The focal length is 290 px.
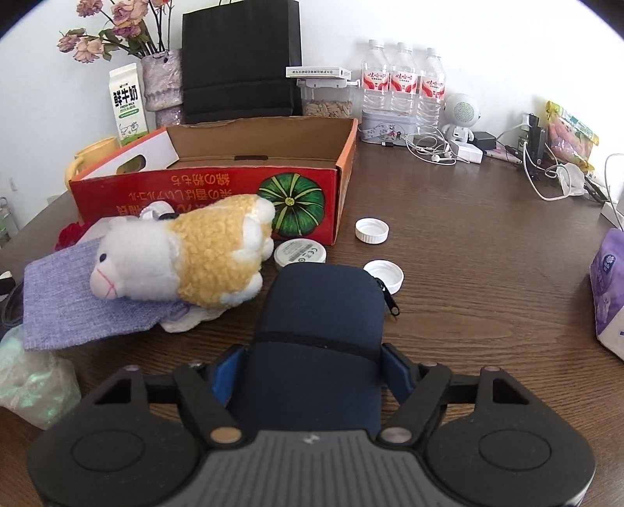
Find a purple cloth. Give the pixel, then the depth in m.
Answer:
(70, 296), 0.148 m

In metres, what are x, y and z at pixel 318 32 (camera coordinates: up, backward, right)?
(0.557, -0.471, 0.013)

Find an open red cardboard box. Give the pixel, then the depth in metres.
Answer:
(203, 187), 0.226 metres

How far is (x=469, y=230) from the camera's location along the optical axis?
278 millimetres

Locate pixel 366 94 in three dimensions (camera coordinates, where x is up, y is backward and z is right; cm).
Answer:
(39.8, -51.6, 11.4)

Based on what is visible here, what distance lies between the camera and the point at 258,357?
0.401ft

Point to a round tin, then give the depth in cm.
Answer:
[299, 253], 22.4 cm

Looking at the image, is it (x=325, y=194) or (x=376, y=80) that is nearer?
(x=325, y=194)

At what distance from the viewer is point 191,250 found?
14.6 centimetres

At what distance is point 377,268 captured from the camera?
22.1 cm

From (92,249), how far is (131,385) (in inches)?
6.49

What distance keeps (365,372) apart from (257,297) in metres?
0.11

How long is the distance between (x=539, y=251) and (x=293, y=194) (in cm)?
27.5

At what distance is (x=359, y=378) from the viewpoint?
0.12 meters

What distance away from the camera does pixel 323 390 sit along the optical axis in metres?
0.11

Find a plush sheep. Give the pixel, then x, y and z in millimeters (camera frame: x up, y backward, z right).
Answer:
(183, 257), at (13, -146, -70)

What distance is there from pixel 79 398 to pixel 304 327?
15.5cm

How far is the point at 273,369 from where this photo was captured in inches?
4.62

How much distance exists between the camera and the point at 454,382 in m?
0.08

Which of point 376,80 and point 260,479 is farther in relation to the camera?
point 376,80

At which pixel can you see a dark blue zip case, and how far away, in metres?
(324, 304), 0.141 metres

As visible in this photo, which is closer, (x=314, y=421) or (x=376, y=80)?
(x=314, y=421)
